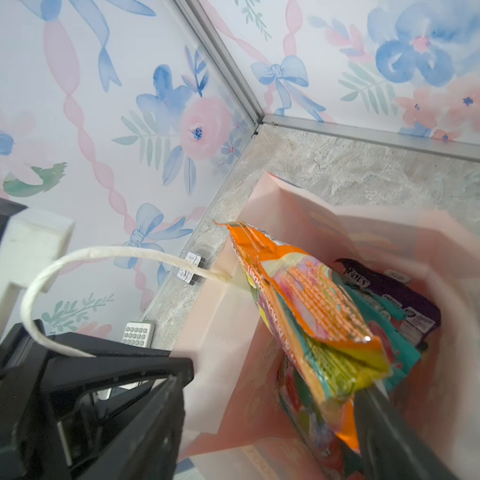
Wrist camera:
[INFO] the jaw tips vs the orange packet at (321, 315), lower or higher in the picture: lower
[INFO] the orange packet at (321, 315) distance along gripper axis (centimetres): 1.6
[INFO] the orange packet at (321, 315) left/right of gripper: right
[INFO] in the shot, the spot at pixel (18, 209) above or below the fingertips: above
